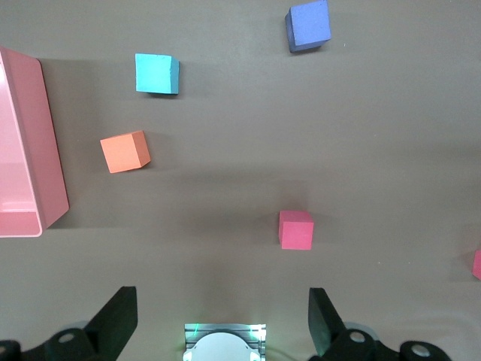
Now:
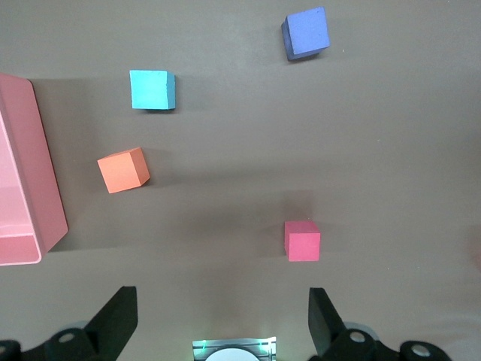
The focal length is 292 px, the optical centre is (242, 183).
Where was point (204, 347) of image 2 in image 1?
[195, 330]
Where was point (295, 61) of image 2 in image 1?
[297, 53]
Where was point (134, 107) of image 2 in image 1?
[138, 90]
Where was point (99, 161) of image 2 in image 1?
[102, 141]
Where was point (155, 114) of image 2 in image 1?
[159, 99]
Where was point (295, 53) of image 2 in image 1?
[297, 44]
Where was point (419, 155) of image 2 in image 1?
[415, 151]
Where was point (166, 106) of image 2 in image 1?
[169, 91]
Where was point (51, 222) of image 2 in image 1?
[53, 198]
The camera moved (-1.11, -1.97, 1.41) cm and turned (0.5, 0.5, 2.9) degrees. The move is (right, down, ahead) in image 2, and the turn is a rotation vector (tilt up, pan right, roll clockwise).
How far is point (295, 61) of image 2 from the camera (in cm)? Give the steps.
Same point in image 1: (297, 53)
Lens distortion: small
Corrected for the turn = (297, 53) rotated by (-0.5, -0.5, -2.9) degrees = (288, 54)
Disparity in x = 288 - 295 = -7 px, too small to triangulate
Estimated depth ~ 51.8 cm
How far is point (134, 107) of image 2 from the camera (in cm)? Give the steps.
Same point in image 1: (138, 90)
Lens distortion: small
Corrected for the turn = (138, 90) rotated by (-0.5, -0.5, -2.9) degrees = (131, 98)
Disparity in y = 98 - 107 = -9 px, too small to triangulate
Estimated depth ~ 47.7 cm
